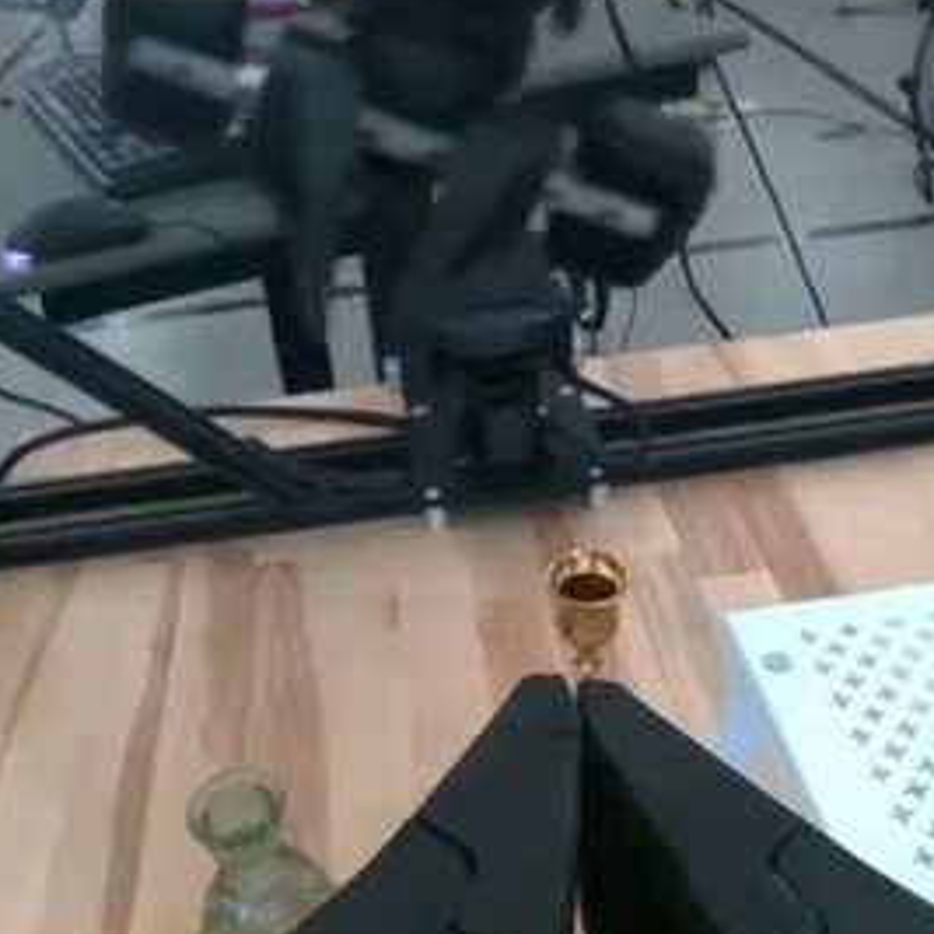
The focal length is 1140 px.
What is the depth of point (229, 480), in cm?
77.5
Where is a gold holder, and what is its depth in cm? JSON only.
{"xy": [585, 578], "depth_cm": 44.0}
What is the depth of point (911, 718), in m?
0.36
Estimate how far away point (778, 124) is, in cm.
393.8
